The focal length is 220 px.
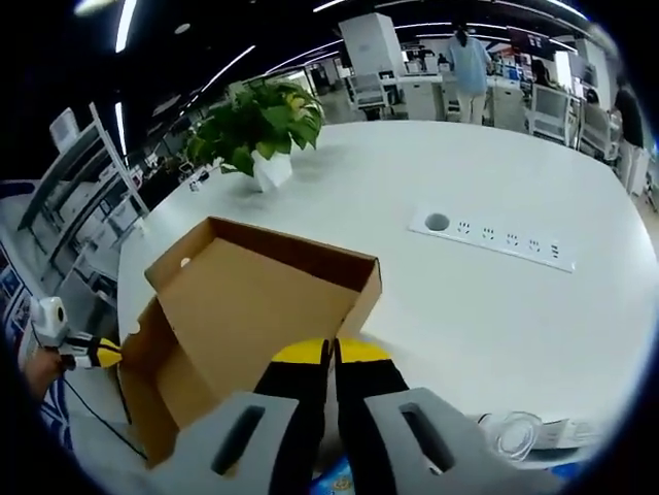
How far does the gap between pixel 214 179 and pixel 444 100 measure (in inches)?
108.09

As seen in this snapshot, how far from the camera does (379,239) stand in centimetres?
32.8

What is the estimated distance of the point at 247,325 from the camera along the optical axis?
178 mm

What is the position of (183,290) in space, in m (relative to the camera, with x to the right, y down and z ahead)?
(-0.198, 0.063, 0.241)

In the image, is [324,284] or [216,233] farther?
[216,233]

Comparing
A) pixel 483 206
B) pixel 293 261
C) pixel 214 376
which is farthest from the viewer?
pixel 483 206

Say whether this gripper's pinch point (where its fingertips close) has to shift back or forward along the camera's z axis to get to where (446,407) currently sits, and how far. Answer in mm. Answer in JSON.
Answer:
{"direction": "back", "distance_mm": 81}

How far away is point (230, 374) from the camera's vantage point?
14.0cm

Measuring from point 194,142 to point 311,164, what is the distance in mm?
355

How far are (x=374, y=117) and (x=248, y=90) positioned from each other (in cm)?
306.0

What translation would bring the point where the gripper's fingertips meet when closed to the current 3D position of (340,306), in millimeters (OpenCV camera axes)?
(-3, -4, 43)

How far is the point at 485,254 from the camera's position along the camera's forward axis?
9.71 inches

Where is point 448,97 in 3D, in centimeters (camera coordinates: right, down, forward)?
(145.9, -181.1, 193.9)

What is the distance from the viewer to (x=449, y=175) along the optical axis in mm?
394

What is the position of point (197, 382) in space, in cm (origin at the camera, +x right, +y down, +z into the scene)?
(-18.9, 19.6, 21.8)

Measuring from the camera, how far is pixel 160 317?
25.6 cm

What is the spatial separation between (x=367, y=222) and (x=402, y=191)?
0.107 meters

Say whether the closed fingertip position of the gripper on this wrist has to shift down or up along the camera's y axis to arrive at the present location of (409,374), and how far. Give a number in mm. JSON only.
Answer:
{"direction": "down", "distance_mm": 78}

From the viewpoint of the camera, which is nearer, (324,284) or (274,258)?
(324,284)

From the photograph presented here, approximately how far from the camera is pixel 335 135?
798mm

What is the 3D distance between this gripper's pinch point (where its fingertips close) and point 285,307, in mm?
76

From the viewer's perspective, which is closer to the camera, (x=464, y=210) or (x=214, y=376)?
(x=214, y=376)

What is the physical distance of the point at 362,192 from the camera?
0.436 metres

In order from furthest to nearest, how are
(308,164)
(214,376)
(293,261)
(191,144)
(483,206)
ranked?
(308,164), (191,144), (483,206), (293,261), (214,376)

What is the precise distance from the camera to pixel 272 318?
179 mm

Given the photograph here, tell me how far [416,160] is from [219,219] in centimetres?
44.6

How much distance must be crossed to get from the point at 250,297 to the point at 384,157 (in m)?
0.483
